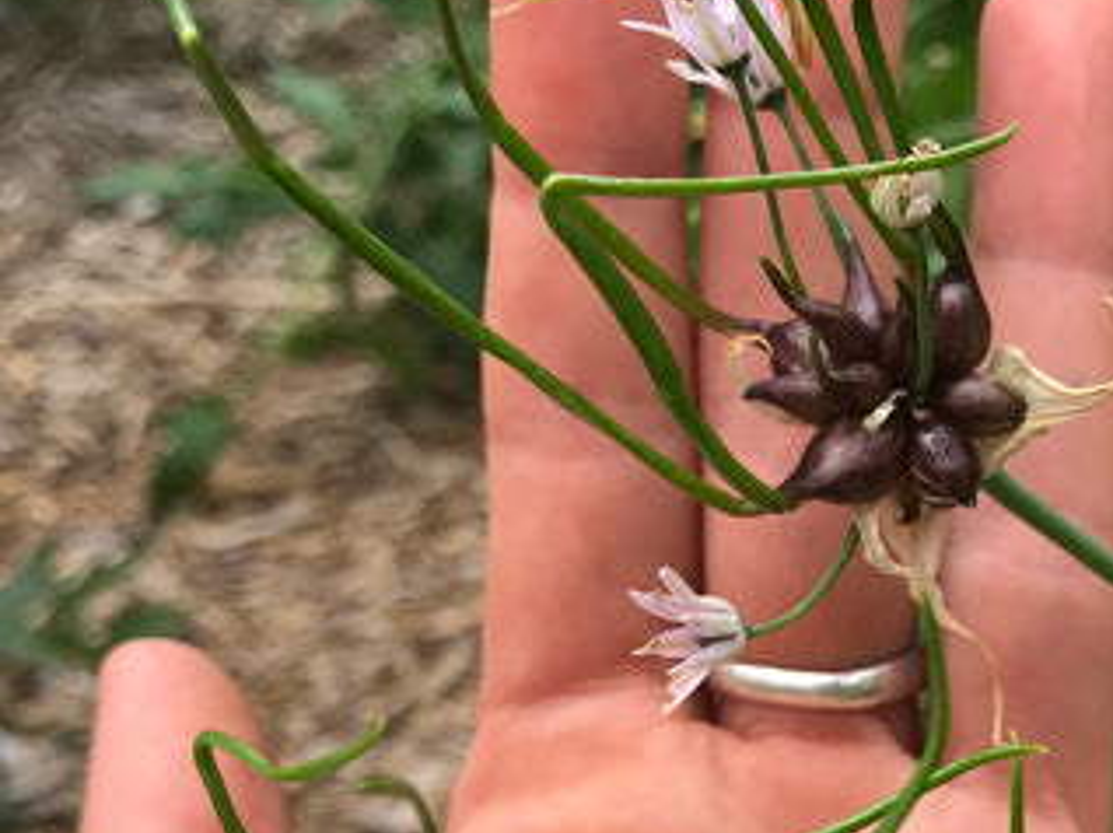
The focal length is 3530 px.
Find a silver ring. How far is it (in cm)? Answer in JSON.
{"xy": [824, 684], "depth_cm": 35.8}
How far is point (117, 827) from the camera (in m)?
0.351
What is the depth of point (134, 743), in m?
0.350
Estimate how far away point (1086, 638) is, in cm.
36.7
